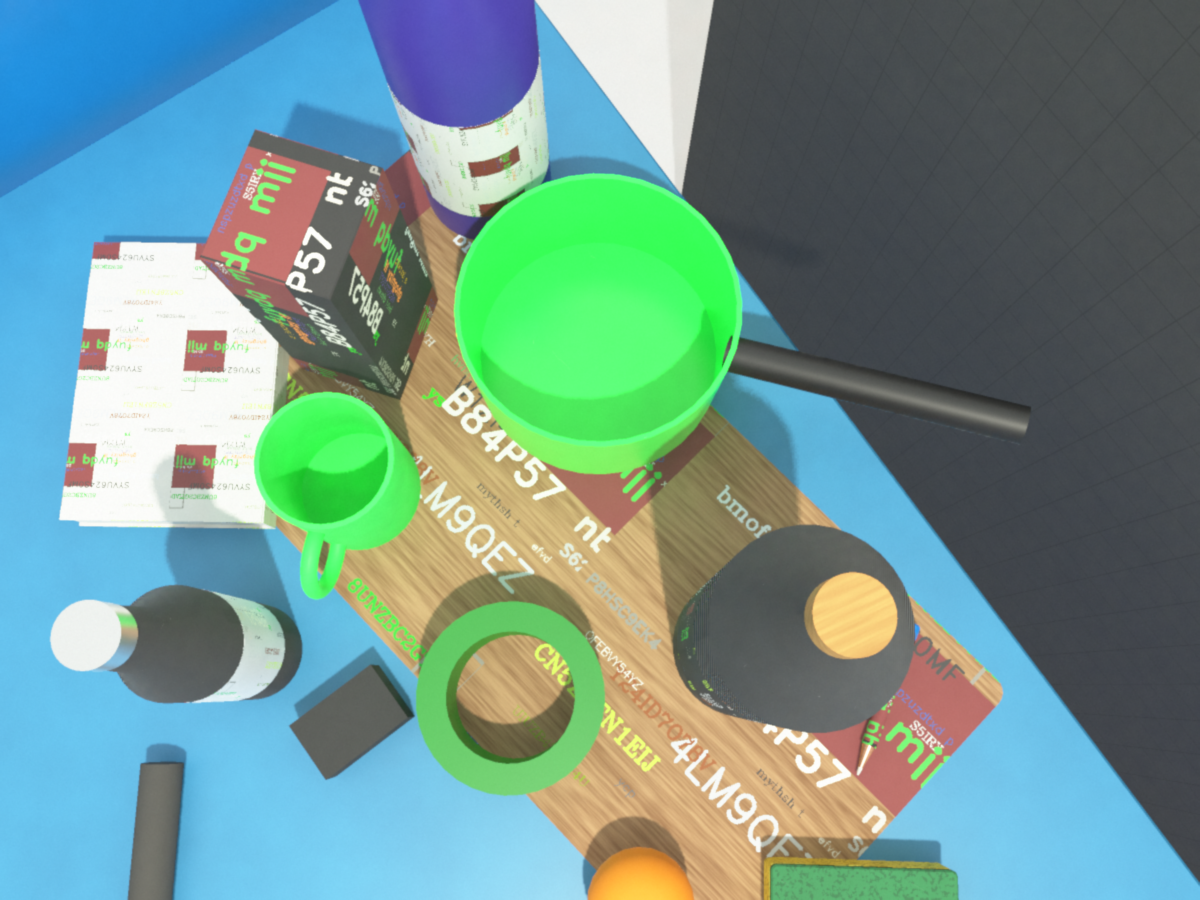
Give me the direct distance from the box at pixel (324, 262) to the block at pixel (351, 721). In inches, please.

11.1 inches

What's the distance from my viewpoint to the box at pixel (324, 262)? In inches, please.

21.0 inches

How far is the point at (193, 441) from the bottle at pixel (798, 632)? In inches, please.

17.4 inches

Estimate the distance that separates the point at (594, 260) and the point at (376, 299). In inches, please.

7.4 inches

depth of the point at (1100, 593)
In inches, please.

45.7 inches

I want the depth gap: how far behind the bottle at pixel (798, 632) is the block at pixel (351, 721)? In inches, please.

9.6 inches

